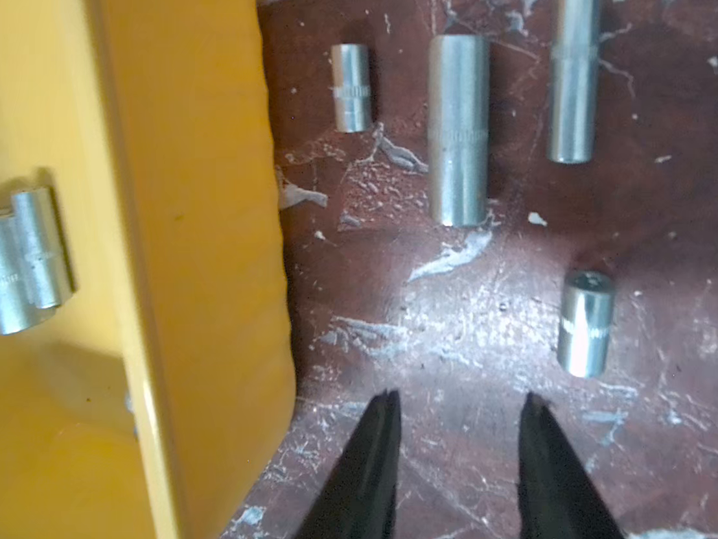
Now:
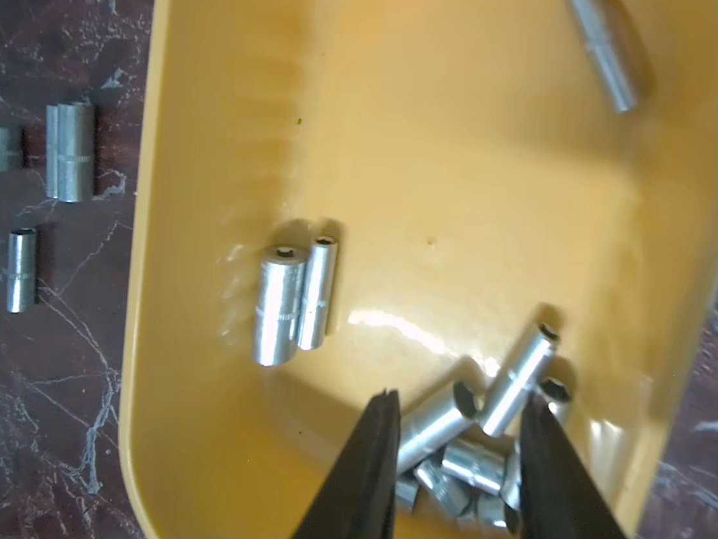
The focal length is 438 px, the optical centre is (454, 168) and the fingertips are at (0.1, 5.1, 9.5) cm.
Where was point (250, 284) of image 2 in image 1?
out of view
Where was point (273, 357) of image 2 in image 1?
[16, 324]
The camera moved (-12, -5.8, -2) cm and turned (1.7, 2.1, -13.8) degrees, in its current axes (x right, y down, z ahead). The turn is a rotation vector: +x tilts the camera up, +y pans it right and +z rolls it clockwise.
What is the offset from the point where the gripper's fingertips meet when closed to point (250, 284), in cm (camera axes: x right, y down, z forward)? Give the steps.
In image 1: out of view, so can't triangulate
Estimated depth: about 19.8 cm
Right of the camera: about -9.2 cm
Down from the camera: about 4.9 cm
From the fingertips = (right, down, depth) - fingertips = (-9.2, 4.9, 19.8) - (0.1, 5.1, 9.5) = (-9.3, -0.2, 10.3) cm
Between the fingers? no
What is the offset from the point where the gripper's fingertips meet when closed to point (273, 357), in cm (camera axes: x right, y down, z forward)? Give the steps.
In image 1: (16, 324)
Lens distortion: small
With the camera's turn undone = (16, 324) rotated by (-1.7, -2.1, 13.8) degrees = (-49, 228)
Disparity in x = -49 - 273 = -322 px
Pixels from centre = -49 - 454 = -503 px
Depth = (focal length * move right - pixels from centre * move ahead) / disparity = (438 * (-12) - (-503) * (-2)) / (-322) = (-5256 - 1006) / (-322) = -6262 / (-322) = 19.4 cm
Right of the camera: about -8.1 cm
Down from the camera: about 7.9 cm
From the fingertips = (right, down, depth) - fingertips = (-8.1, 7.9, 19.4) - (0.1, 5.1, 9.5) = (-8.2, 2.8, 9.9) cm
Between the fingers? no
